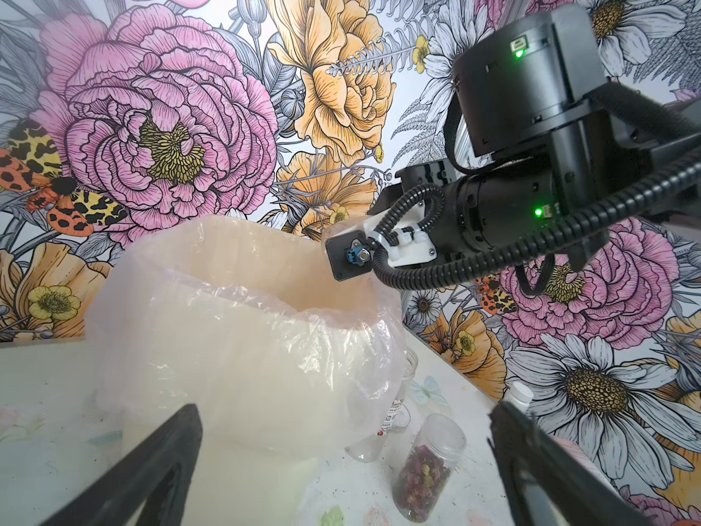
Relative to the camera, point (228, 180) sits at a depth of 54.7 cm.
Of point (171, 465) and point (122, 298), the one farther from the camera is point (122, 298).
From the viewpoint of this photo, point (244, 339) is 20.5 cm away.
